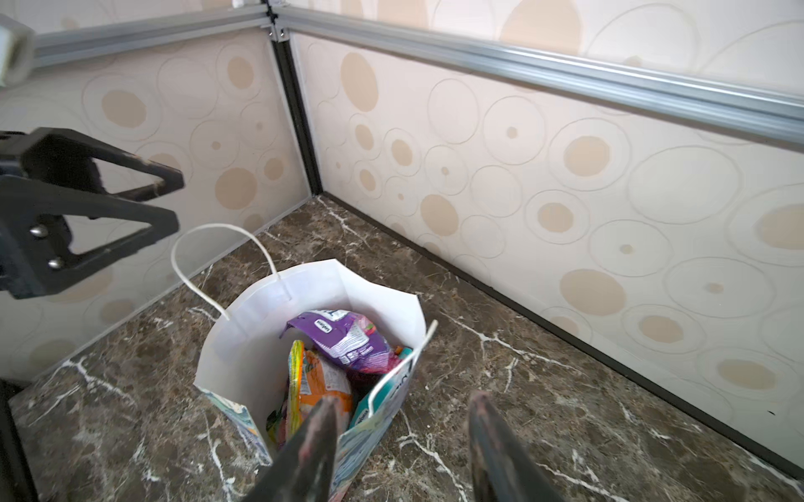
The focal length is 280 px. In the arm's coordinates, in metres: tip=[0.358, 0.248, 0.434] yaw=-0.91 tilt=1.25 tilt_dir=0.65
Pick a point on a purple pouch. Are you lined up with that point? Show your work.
Purple pouch: at (344, 334)
Going straight down, the gripper lands: below the picture
Error right in the picture ≈ -0.063 m
Error up in the picture ≈ 0.130 m
Picture right, in the arm's axes = (cos(yaw), sin(yaw)) = (cos(-0.91), sin(-0.91)) = (0.614, -0.790)
Picture up, in the arm's axes = (-sin(yaw), cos(yaw)) = (0.790, 0.614)
Move = error right · picture right + error up · picture up = -0.063 · (0.614, -0.790) + 0.130 · (0.790, 0.614) = (0.064, 0.130) m
Target = tip + move = (0.358, 0.248) + (0.064, 0.130) = (0.422, 0.378) m
Distance to move = √(0.064² + 0.130²) = 0.145 m
Lined up (within 0.02 m)? 0.145 ≥ 0.02, so no
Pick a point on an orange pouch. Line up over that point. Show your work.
Orange pouch: at (322, 383)
Going straight down, the gripper lands: below the picture
Error right in the picture ≈ -0.091 m
Error up in the picture ≈ 0.100 m
Picture right, in the arm's axes = (cos(yaw), sin(yaw)) = (cos(-0.91), sin(-0.91)) = (0.614, -0.790)
Picture up, in the arm's axes = (-sin(yaw), cos(yaw)) = (0.790, 0.614)
Move = error right · picture right + error up · picture up = -0.091 · (0.614, -0.790) + 0.100 · (0.790, 0.614) = (0.023, 0.133) m
Target = tip + move = (0.358, 0.248) + (0.023, 0.133) = (0.381, 0.381) m
Distance to move = √(0.023² + 0.133²) = 0.135 m
Lined up before moving (within 0.02 m)? 0.135 ≥ 0.02, so no
